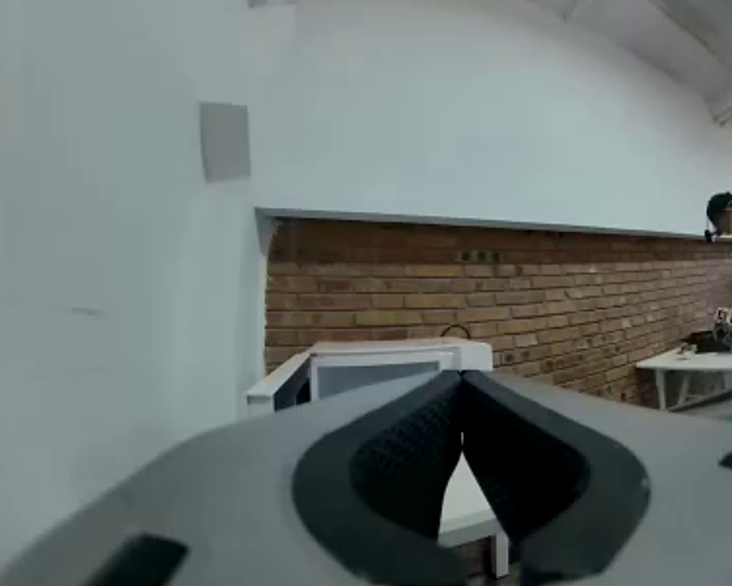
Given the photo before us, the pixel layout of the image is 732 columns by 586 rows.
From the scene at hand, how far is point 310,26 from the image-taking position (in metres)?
0.962

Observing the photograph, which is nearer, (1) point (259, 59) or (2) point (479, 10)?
(1) point (259, 59)

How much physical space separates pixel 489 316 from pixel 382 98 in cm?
93.3

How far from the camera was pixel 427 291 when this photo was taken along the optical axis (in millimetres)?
1075

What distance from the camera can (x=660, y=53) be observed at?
1.067 metres

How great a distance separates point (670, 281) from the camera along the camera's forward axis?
1121 mm

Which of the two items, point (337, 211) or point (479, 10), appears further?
point (479, 10)

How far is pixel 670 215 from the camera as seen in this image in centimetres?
99.5

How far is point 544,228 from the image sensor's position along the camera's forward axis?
100.8 cm

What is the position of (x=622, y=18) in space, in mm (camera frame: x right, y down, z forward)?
(1715, -1958, 970)

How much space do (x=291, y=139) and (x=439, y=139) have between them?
52.1 cm

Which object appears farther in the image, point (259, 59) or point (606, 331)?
point (606, 331)

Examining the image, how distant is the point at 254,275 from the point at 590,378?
4.553 ft

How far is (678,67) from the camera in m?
1.092

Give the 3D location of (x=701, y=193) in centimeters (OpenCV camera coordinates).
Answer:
(215.3, -55.3, 102.8)

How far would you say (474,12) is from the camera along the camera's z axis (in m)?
1.033

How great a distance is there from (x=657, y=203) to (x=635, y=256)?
321mm

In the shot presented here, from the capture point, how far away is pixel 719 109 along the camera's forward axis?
113.4 centimetres

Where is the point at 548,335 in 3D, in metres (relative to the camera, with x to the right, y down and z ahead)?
(0.729, 0.207, 1.068)

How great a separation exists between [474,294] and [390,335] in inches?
13.86

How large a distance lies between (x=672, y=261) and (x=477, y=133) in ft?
4.893
